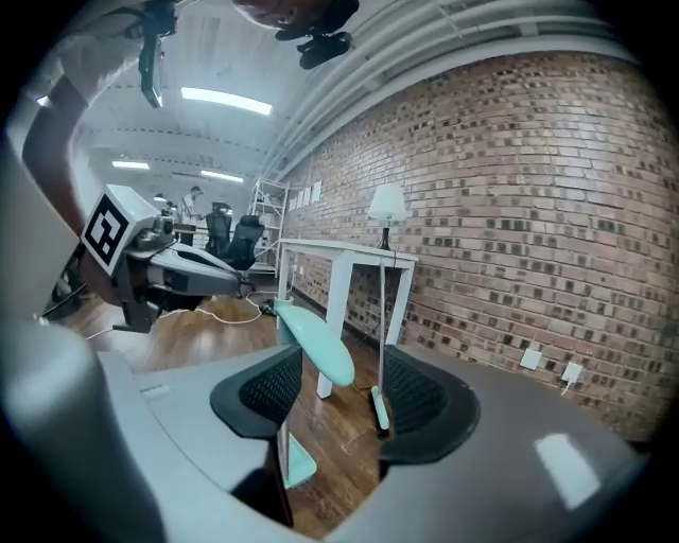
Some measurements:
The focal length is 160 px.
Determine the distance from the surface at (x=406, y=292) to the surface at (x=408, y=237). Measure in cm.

Approx. 36.4 centimeters.

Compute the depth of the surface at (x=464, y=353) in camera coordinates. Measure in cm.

Approx. 68.8 centimeters.

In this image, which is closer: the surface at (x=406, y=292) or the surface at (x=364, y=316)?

The surface at (x=406, y=292).

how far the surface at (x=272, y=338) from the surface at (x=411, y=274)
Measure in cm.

Approx. 108.7 centimeters.

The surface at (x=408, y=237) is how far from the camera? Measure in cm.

Approx. 100.6 centimeters.

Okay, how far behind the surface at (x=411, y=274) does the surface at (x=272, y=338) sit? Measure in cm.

Approx. 19.3 centimeters.

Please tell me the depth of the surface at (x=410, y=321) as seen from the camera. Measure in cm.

Approx. 96.8 centimeters.

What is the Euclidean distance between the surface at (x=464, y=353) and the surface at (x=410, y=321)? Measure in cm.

Approx. 37.5 centimeters.

